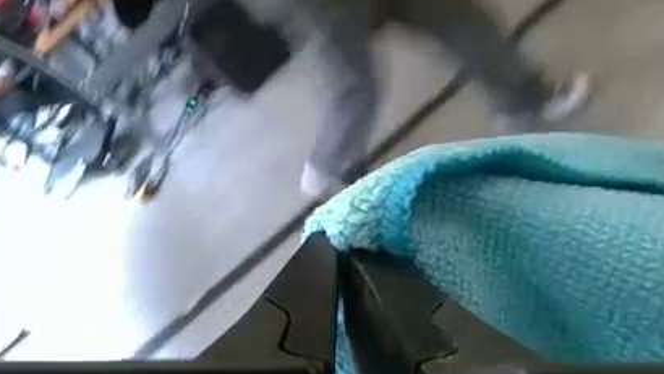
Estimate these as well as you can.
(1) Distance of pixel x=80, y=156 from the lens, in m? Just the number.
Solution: 3.398
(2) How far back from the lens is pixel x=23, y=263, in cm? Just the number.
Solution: 313.1
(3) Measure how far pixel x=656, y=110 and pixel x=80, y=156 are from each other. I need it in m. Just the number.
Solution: 3.209
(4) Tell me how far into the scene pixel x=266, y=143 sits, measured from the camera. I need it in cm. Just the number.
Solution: 243.7
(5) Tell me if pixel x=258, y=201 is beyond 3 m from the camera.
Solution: nope
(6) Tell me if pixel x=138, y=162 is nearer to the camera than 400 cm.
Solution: yep
